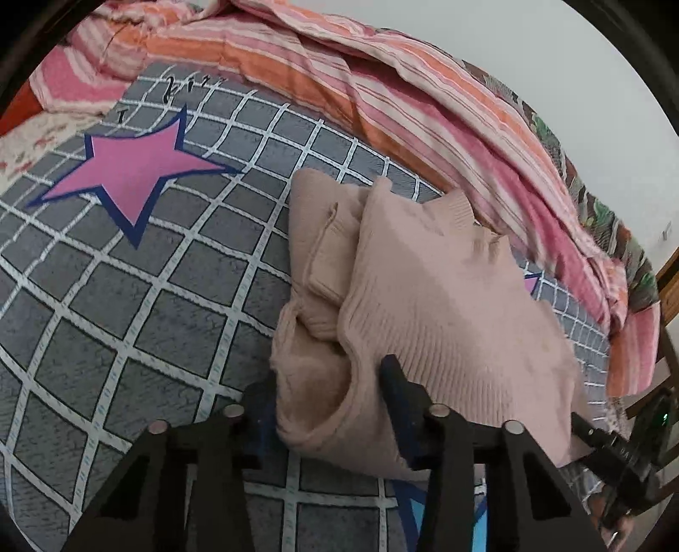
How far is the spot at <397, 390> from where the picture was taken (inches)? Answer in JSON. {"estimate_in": 3.5}
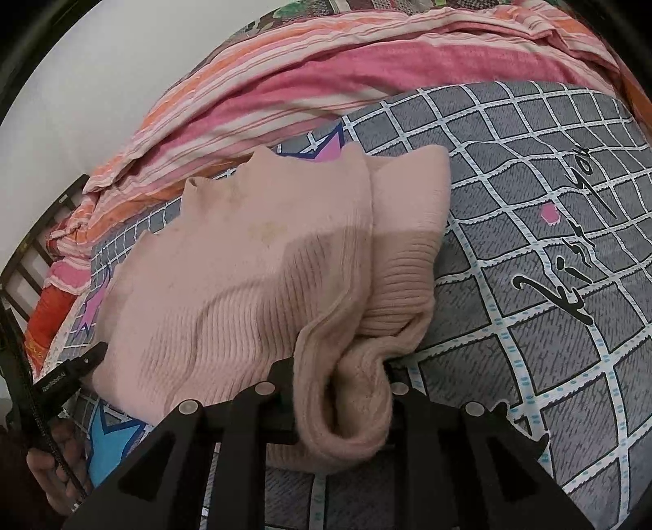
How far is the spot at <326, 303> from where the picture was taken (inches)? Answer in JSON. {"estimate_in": 4.1}
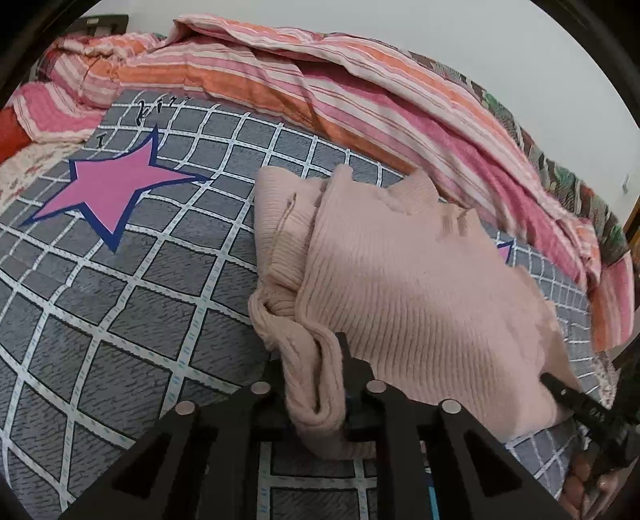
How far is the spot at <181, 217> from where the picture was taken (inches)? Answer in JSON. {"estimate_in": 6.0}
